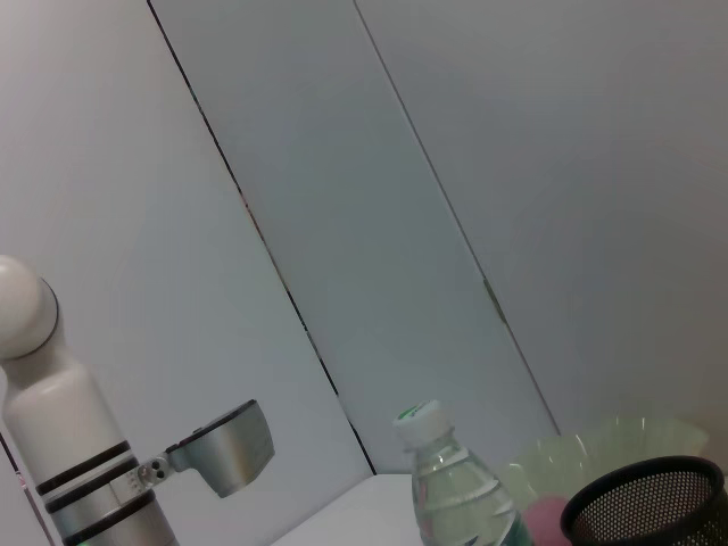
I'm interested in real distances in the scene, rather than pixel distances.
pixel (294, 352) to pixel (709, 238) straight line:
62.5 centimeters.
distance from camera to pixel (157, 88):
96.3 centimeters.
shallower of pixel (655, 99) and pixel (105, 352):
Pixel (655, 99).
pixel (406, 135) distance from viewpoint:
67.7 centimeters.
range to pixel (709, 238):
47.9 centimeters.
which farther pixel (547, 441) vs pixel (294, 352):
Pixel (294, 352).
